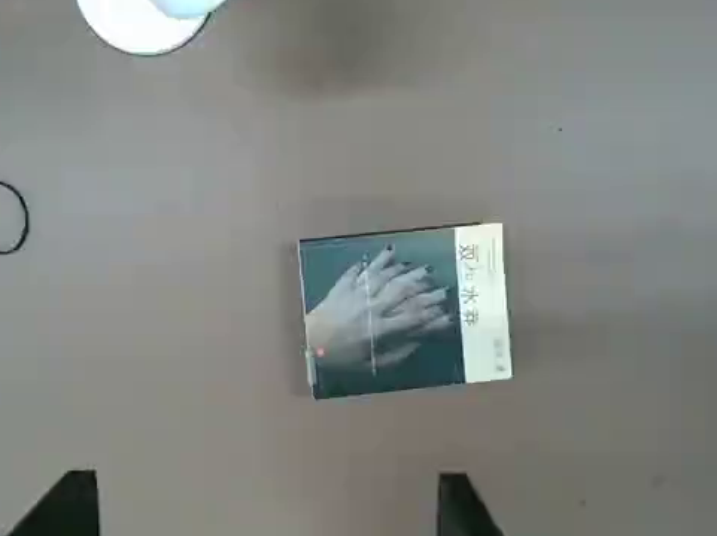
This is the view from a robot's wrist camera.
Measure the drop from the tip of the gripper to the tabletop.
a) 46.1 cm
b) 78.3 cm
a
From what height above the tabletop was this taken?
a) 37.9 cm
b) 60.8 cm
b
